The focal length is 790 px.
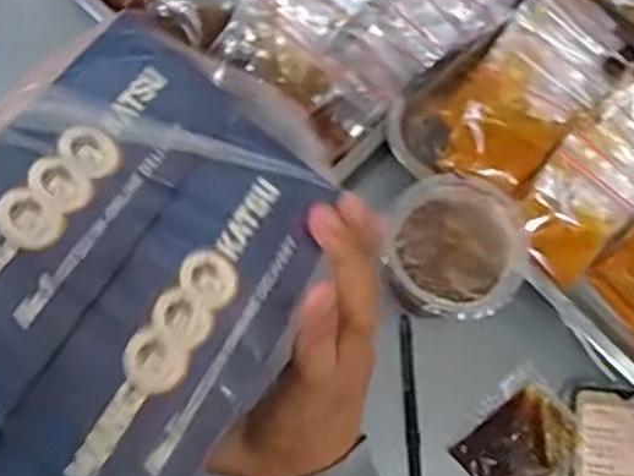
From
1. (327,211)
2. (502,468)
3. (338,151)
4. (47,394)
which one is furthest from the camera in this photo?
(338,151)

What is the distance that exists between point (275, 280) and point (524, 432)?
0.326 m

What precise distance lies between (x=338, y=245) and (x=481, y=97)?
35.2cm

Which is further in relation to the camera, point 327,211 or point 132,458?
point 327,211

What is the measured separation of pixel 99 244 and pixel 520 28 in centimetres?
46.6

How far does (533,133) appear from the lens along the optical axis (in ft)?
2.024

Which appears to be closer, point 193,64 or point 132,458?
point 132,458

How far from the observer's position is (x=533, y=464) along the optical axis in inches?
21.44

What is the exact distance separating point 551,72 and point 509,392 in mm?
247

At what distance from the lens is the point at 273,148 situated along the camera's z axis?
1.064ft

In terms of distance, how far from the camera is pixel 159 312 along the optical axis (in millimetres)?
267

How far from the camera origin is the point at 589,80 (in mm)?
622

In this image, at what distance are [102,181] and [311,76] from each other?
369mm

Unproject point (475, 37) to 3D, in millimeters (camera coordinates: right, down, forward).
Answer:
(122, -154, 624)

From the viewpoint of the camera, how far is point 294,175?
31.9 centimetres

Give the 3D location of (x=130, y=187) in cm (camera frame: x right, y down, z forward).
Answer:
(-6.6, -1.8, 28.0)

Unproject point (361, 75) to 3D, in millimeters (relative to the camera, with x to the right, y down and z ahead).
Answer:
(34, -124, 615)

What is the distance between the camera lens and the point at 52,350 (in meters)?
0.240

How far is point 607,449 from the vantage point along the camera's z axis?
1.792 ft

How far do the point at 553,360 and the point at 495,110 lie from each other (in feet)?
0.639

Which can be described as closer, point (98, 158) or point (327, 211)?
point (98, 158)

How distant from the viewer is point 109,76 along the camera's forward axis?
29.6cm

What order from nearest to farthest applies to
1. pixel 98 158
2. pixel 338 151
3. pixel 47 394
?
pixel 47 394 → pixel 98 158 → pixel 338 151
